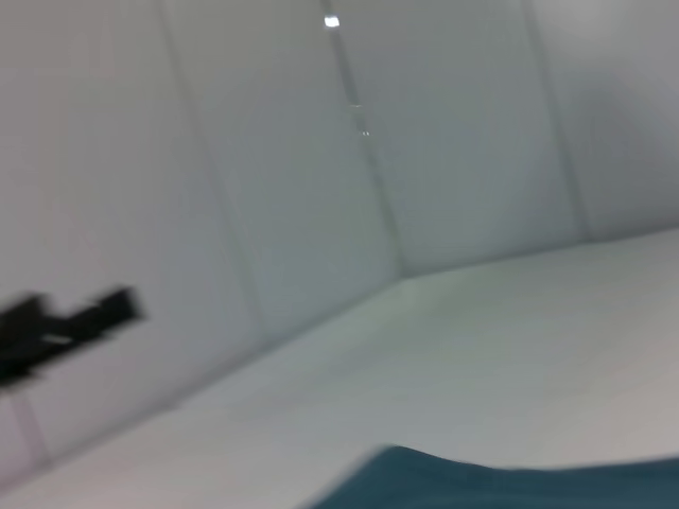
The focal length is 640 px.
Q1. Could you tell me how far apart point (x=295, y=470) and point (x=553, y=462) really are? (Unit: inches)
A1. 9.4 in

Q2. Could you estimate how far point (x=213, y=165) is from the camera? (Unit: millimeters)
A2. 1053 mm

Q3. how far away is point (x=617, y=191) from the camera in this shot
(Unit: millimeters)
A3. 1046 mm

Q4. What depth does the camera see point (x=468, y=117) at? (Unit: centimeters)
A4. 119.5 cm

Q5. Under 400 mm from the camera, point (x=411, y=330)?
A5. No

